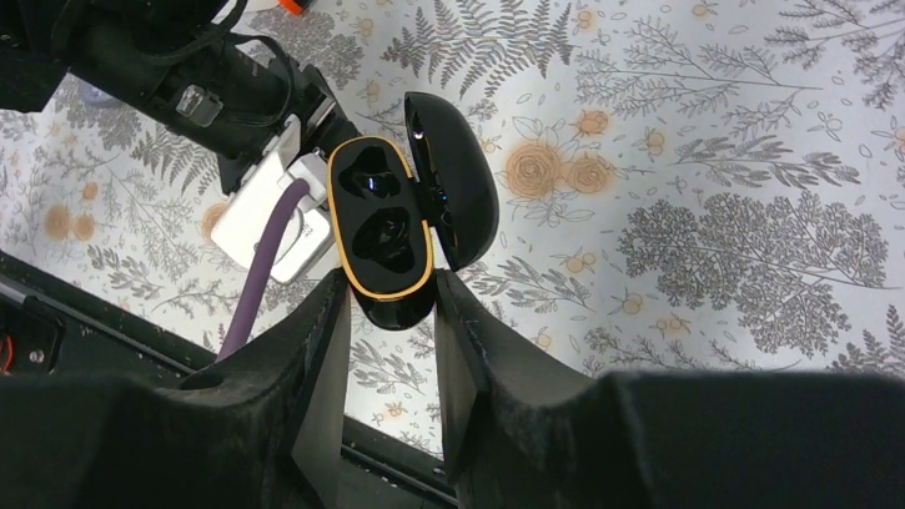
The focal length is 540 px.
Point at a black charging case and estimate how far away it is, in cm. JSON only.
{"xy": [392, 202], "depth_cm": 13.9}
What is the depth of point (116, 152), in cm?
56.4
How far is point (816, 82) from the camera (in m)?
0.35
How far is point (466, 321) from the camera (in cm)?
10.3
